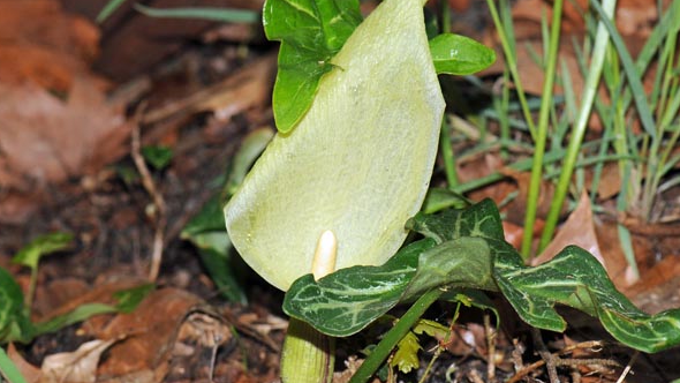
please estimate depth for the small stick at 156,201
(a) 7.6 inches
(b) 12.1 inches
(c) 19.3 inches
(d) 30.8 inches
(d)
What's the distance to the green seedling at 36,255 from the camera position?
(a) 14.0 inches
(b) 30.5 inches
(b)
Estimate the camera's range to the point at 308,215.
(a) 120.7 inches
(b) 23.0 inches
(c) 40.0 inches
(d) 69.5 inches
(b)
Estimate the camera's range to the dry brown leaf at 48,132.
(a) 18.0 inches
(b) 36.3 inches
(b)
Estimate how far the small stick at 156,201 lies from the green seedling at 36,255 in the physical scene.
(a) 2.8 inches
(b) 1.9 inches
(a)
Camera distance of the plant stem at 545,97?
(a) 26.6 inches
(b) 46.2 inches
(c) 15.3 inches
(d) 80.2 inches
(a)
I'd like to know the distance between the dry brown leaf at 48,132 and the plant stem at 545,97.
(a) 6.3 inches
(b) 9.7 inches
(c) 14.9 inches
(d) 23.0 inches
(c)
